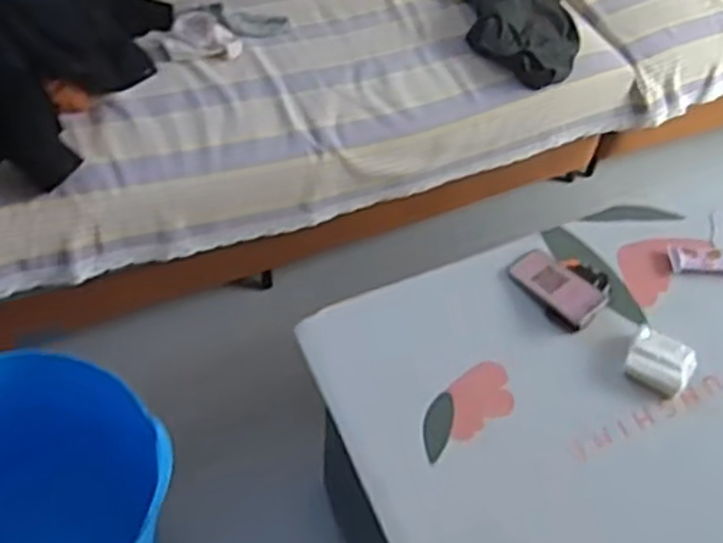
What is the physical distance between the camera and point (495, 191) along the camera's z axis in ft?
6.140

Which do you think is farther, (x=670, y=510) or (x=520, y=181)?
(x=520, y=181)

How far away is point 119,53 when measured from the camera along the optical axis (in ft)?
4.994

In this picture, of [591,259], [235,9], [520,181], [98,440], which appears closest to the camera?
[98,440]

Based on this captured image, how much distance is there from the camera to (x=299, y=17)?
1686 mm

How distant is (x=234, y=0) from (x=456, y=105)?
0.522 m

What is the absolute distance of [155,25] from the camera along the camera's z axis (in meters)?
1.662

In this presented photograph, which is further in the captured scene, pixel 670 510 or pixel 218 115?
pixel 218 115

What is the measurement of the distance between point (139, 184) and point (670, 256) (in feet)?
3.102

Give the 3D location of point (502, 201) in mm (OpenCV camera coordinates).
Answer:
(338, -171, 1919)

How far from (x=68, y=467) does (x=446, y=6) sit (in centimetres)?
117.1

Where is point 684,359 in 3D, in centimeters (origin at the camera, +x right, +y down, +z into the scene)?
(51.1, 13.4, 129.0)

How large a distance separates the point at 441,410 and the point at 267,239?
524 mm

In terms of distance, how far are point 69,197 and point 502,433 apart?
2.662 ft

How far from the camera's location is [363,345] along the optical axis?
1268 millimetres

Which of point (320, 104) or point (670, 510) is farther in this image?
point (320, 104)

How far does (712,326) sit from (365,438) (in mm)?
615

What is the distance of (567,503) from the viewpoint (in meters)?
1.256

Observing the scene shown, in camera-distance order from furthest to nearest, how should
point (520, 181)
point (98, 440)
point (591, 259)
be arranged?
point (520, 181), point (591, 259), point (98, 440)

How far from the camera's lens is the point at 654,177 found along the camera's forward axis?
6.683 feet

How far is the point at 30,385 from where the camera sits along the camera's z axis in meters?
1.257

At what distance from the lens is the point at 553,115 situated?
164.9 centimetres

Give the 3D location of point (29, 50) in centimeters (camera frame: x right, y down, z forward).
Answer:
(-56.0, -37.6, 136.3)
